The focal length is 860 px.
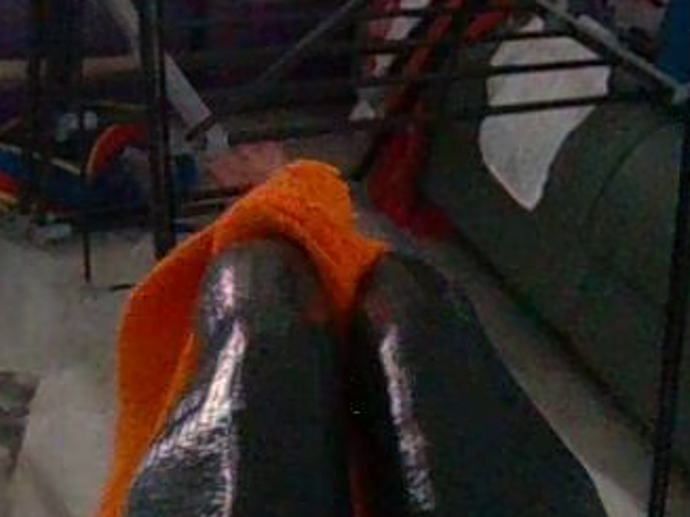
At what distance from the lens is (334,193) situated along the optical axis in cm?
9.7

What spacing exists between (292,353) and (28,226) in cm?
131.2

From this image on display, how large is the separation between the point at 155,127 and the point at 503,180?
601 millimetres

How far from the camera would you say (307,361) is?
70mm

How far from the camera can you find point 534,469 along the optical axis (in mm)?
65

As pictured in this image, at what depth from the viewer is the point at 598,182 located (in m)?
1.047

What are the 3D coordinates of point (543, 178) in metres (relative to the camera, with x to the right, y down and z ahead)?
(0.247, -0.101, 1.103)

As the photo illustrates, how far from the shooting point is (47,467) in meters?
0.970

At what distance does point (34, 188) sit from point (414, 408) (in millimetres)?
1166

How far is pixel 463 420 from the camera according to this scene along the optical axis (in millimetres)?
67

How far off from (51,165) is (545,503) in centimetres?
122.0

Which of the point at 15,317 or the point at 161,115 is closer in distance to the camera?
the point at 161,115

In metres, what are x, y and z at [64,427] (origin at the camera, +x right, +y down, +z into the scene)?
(-0.337, 0.203, 1.016)

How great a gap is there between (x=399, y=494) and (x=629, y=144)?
3.337ft

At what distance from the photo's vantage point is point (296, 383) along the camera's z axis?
0.221ft

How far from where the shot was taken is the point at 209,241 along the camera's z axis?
0.354 ft

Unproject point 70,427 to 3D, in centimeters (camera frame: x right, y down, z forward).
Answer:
(-33.0, 20.3, 101.8)

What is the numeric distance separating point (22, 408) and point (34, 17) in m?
0.468

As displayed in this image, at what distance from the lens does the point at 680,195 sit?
0.881 meters
